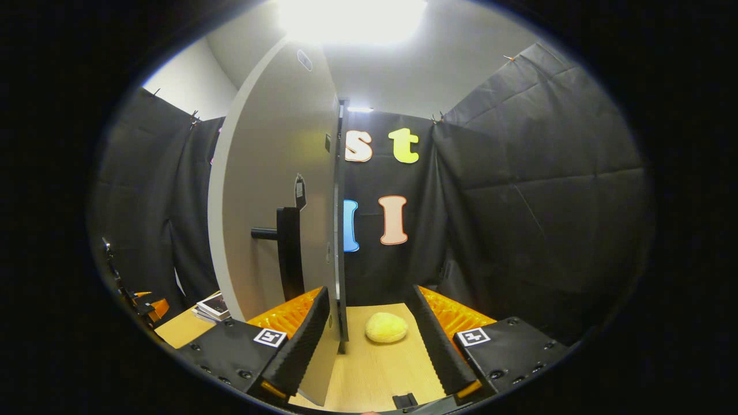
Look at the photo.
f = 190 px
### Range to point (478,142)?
65.1 cm

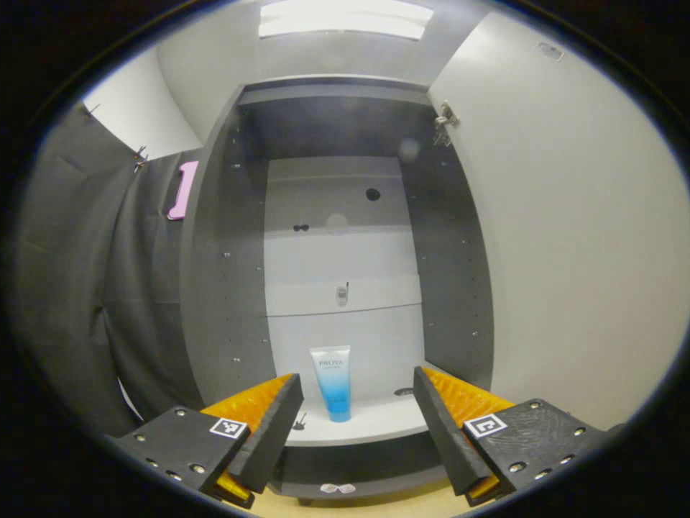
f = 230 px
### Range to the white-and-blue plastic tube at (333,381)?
26.9 cm

